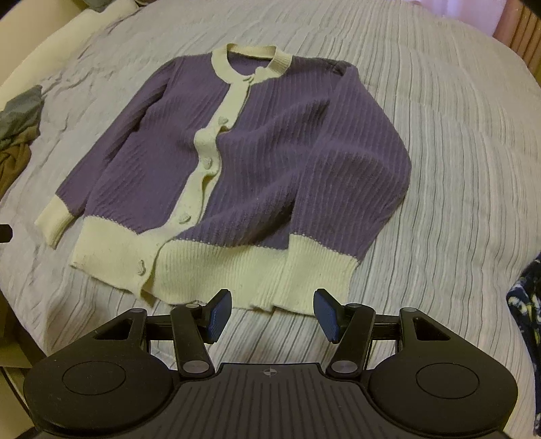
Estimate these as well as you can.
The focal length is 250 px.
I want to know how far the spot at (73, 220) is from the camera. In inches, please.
12.8 in.
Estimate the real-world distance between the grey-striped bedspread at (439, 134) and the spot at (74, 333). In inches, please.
25.2 in.
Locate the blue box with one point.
I can't see the blue box here.
